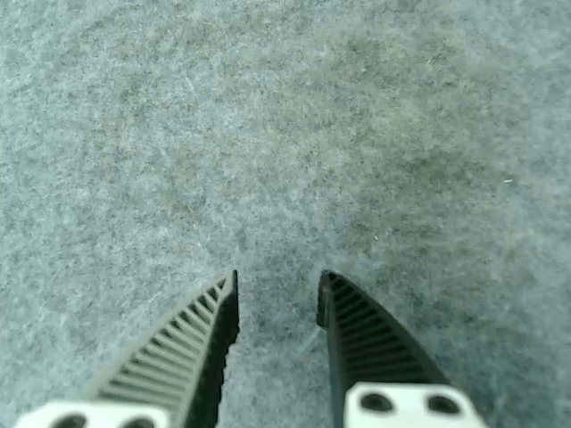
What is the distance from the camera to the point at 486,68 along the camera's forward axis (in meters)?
0.166

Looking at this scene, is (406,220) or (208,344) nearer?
(208,344)

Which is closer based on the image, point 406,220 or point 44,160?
point 406,220

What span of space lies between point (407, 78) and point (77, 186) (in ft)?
0.481

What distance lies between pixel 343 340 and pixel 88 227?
119 mm

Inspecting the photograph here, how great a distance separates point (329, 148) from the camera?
6.45 inches

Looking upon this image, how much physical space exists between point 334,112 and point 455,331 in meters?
0.095

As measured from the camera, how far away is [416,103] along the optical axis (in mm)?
165

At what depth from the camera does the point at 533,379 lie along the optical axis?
133mm

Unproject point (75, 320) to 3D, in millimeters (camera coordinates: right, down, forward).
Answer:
(-80, 41, 157)

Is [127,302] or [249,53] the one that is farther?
[249,53]

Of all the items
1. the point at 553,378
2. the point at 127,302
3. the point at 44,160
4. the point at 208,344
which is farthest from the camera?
the point at 44,160

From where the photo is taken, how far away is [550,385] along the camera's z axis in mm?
132

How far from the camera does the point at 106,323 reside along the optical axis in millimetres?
155

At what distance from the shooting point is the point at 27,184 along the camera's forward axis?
0.175 m

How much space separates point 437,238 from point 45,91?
0.184 meters

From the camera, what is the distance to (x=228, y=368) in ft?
0.475

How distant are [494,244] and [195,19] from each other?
6.35 inches

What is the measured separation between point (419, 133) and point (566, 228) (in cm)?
6.3

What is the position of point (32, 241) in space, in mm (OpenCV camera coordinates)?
(-104, 11, 168)

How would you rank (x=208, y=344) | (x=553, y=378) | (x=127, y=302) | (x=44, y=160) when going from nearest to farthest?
(x=208, y=344)
(x=553, y=378)
(x=127, y=302)
(x=44, y=160)

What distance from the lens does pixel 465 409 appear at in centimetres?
7.4

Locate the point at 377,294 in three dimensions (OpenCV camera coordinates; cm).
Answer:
(3.4, 2.9, 14.6)
